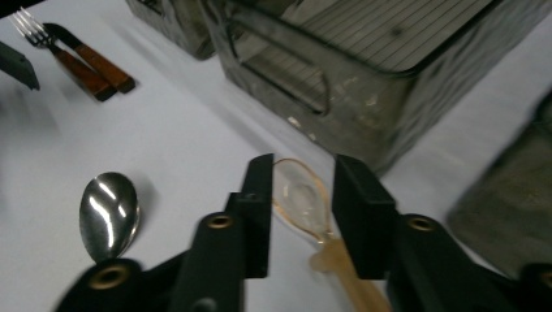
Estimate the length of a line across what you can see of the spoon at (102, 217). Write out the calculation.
Actual size ≈ 3.3 cm
Opposite edges: (80, 217), (138, 217)
Apparent size = 138 − 80 = 58 px
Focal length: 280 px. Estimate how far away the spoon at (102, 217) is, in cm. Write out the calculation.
Depth = focal length × actual size / apparent size = 280 × 3.3 / 58 = 15.9 cm
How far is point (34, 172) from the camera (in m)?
0.20
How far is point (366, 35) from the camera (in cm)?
23.8
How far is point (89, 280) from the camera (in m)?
0.05
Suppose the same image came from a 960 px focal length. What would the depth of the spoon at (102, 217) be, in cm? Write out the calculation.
Depth = focal length × actual size / apparent size = 960 × 3.3 / 58 = 54.6 cm
